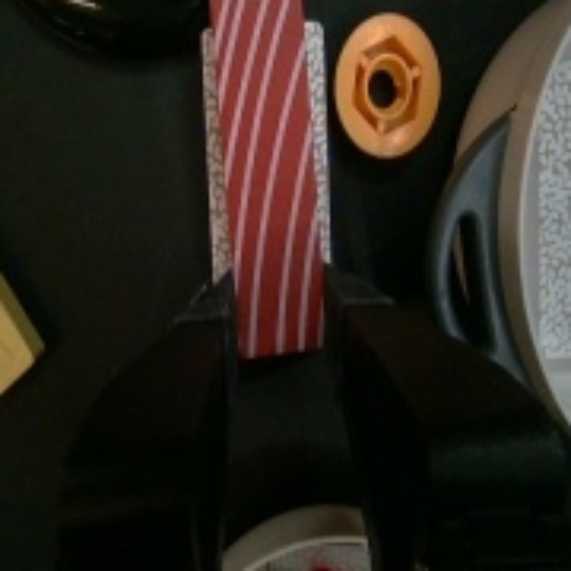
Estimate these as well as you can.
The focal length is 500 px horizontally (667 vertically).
how far apart the point at (471, 4) and the point at (490, 198)
[cm]
9.9
i need the depth for the point at (61, 334)
[cm]
20.0
what is distance between the point at (280, 461) and the point at (141, 245)
[cm]
8.8
Could you estimate how far the point at (93, 385) is from the camera (cm)?
20.3
